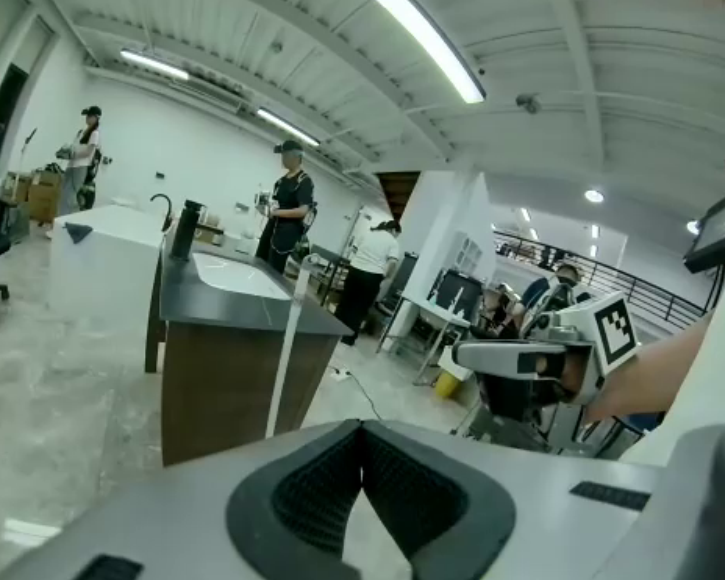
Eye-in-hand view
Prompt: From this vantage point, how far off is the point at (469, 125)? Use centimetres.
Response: around 237 cm

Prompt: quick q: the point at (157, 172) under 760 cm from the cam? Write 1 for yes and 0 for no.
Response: 1

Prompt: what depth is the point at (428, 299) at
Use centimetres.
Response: around 299 cm

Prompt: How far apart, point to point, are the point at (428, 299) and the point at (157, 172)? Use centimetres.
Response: around 508 cm

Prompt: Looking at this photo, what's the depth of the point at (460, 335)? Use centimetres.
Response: around 262 cm

